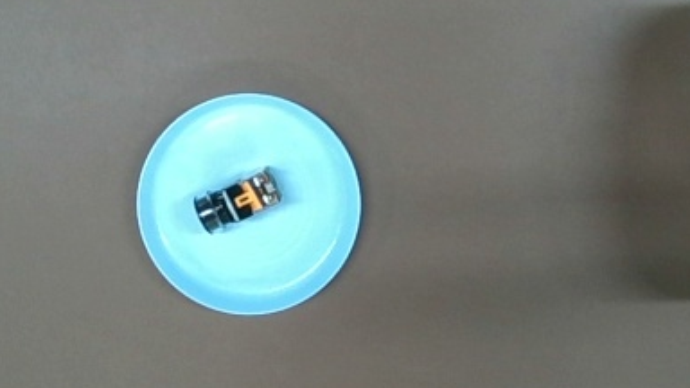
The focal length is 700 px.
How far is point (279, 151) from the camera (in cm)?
59.0
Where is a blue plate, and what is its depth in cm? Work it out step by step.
Pixel: (266, 263)
Opposite edges: (137, 203), (360, 203)
Apparent span = 360 - 137 = 223 px
Real span: about 18.6 cm
Depth = focal length * real span / apparent span = 700 * 18.6 / 223 = 58.4 cm
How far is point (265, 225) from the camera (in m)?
0.597
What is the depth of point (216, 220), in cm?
56.6
